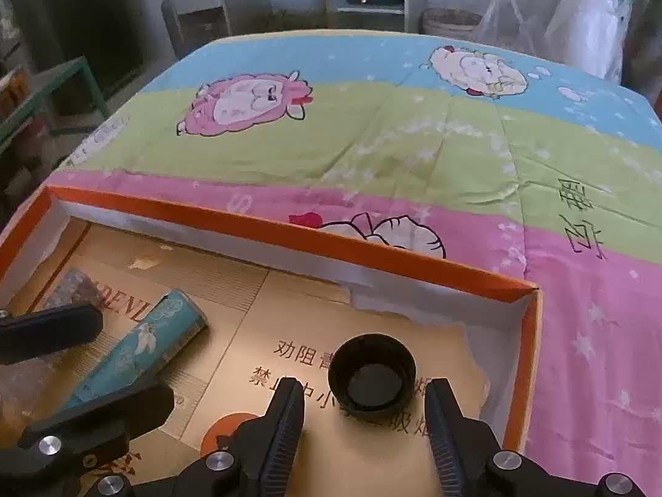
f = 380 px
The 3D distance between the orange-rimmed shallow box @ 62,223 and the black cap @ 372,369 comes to 23.9 cm.
